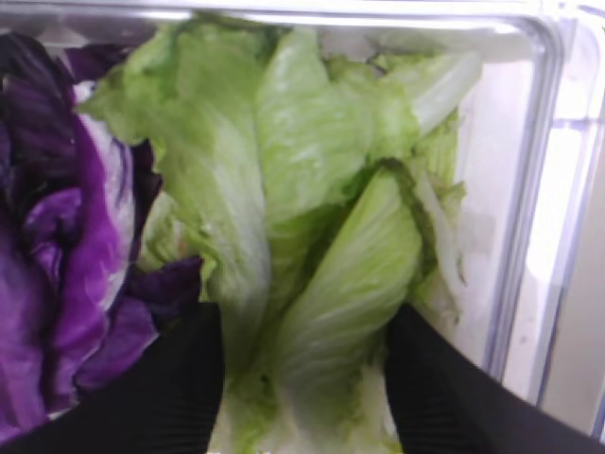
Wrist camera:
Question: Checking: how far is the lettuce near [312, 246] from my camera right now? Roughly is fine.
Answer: 10 cm

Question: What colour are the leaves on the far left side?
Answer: Purple, with some white

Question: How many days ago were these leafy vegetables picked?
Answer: The photo can't show when they were picked, so I can't tell.

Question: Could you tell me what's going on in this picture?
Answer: Two dark, blurry gripper fingers reach toward green lettuce leaves in a clear container, with purple cabbage leaves beside them on the left.

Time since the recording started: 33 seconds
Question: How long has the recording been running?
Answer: 33 seconds

